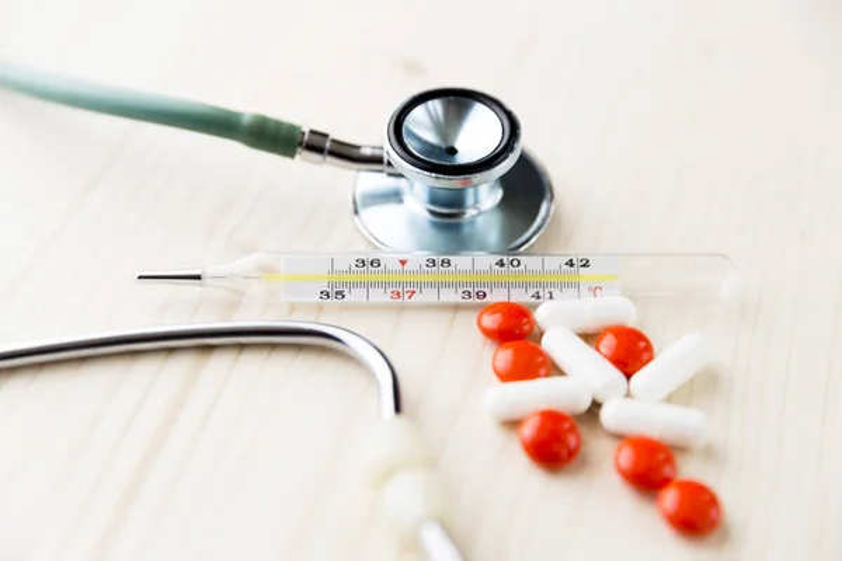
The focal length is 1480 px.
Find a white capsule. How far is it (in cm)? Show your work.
Location: (654, 421)
Edge pixels: (599, 413), (706, 429)
Size in the image = sqrt((706 - 599)**2 + (429 - 413)**2) = 108 px
Actual size ~ 2.0 cm
Depth = focal length * actual size / size in the image = 1480 * 2.0 / 108 = 27.4 cm
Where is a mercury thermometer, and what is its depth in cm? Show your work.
Location: (462, 278)
Edge pixels: (138, 278), (736, 278)
Size in the image = 736 - 138 = 598 px
Actual size ~ 12.1 cm
Depth = focal length * actual size / size in the image = 1480 * 12.1 / 598 = 29.9 cm
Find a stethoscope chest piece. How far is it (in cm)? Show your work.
Location: (453, 178)
Edge pixels: (355, 183), (548, 176)
Size in the image = sqrt((548 - 355)**2 + (183 - 176)**2) = 193 px
Actual size ~ 4.0 cm
Depth = focal length * actual size / size in the image = 1480 * 4.0 / 193 = 30.7 cm
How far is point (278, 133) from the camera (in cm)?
30.9
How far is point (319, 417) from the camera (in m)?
0.280
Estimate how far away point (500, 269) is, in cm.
30.2
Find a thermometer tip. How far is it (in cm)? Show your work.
Location: (171, 276)
Edge pixels: (135, 276), (202, 276)
Size in the image = 202 - 135 = 67 px
Actual size ~ 1.3 cm
Depth = focal length * actual size / size in the image = 1480 * 1.3 / 67 = 28.7 cm
